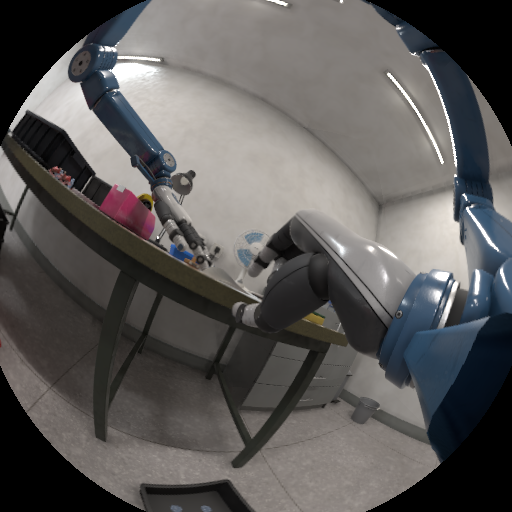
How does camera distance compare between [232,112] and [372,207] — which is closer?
[232,112]

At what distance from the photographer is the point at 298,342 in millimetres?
386

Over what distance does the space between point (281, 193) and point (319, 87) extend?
133.9cm

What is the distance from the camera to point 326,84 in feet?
3.125

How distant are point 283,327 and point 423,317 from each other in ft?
0.345

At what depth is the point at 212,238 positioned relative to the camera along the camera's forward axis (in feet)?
3.888

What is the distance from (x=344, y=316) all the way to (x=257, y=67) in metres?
2.301

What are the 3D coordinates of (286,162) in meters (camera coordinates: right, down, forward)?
(0.305, -0.935, 1.481)

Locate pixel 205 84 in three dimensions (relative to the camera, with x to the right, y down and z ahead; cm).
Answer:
(-60.7, -206.2, 118.9)

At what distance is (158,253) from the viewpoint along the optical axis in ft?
0.816

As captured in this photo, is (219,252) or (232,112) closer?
(219,252)

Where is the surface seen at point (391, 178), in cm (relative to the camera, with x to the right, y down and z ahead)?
(184.9, -105.8, 158.8)

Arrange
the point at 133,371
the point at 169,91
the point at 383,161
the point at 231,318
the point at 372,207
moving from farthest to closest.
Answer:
the point at 372,207 > the point at 383,161 > the point at 169,91 > the point at 133,371 > the point at 231,318

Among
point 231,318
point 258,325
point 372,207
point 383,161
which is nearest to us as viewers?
point 258,325

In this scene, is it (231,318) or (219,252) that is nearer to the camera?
(231,318)

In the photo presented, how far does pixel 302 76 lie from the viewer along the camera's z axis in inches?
38.07

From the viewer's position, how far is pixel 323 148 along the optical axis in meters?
1.732

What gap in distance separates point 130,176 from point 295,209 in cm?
145.6

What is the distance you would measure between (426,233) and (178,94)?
3.242 metres

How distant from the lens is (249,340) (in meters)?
1.067

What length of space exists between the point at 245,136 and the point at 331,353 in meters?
1.989

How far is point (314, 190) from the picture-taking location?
5.202 feet

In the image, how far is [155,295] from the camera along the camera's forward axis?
3.303ft
